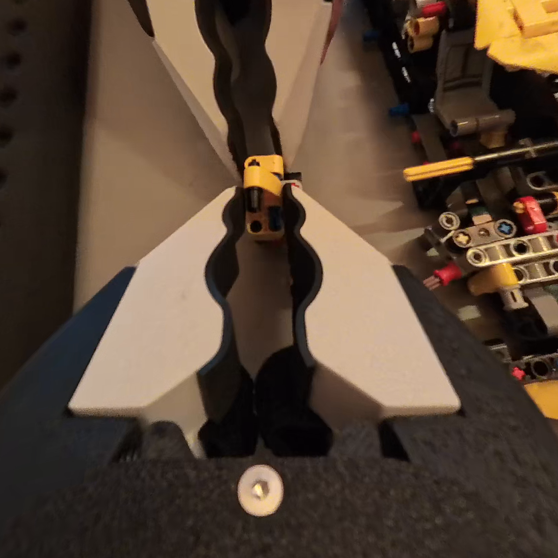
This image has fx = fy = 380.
Input: Could you estimate how far the sub-assembly located at x=262, y=199 is from the camera?
A) 0.138 metres
B) 0.200 metres
Output: A
Input: Could you estimate how far the spot at pixel x=451, y=227 is from the camera?
A) 0.218 metres
B) 0.337 metres
C) 0.092 metres
D) 0.142 metres
Output: D
Input: Could you estimate how far the spot at pixel x=39, y=128 is from the camera?
A) 0.503 metres
B) 0.889 metres
C) 0.161 metres
D) 0.285 metres
Output: C
Input: Could you estimate how far the spot at pixel x=77, y=95 is from the camera?
A) 0.336 metres
B) 0.178 metres
C) 0.634 metres
Output: B
Input: Could you estimate how far the spot at pixel x=540, y=337 is from the camera?
A) 0.038 metres
B) 0.136 metres
C) 0.089 metres
D) 0.058 metres
Output: B
Input: Could you estimate how far the spot at pixel x=285, y=105 is from the camera?
A) 0.191 metres
B) 0.134 metres
Output: B
Input: Find the depth of the spot at pixel x=455, y=167.
A) 0.065 metres
B) 0.032 metres
C) 0.132 metres
Output: C
Input: What distance is there between the sub-assembly located at x=262, y=199 and the spot at pixel x=455, y=167?
A) 0.070 metres
B) 0.124 metres
Output: A
